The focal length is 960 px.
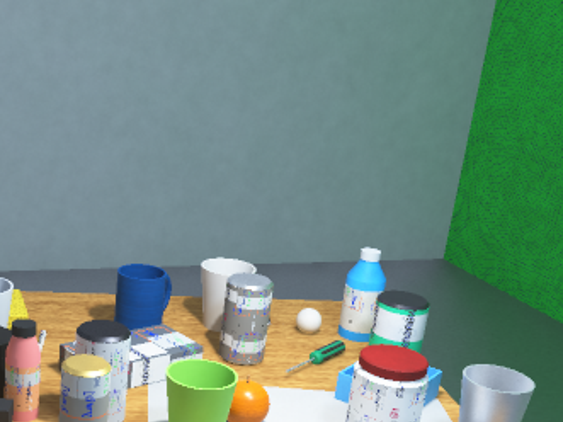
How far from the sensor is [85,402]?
3.199 ft

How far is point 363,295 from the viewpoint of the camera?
59.22 inches

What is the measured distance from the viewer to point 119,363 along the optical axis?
3.639 feet

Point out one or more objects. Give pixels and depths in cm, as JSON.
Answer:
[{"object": "can", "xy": [400, 320], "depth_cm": 137.9}, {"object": "mug", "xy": [142, 295], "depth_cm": 138.4}, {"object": "cup", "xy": [198, 405], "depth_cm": 106.8}]

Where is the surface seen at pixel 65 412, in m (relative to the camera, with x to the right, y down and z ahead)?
(-0.227, 0.213, 0.983)

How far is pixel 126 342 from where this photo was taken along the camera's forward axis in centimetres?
111.2

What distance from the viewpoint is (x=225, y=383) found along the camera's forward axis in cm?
112.9

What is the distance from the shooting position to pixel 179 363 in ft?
3.693

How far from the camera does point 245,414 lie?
1.158 meters

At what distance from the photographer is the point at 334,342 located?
1450 mm
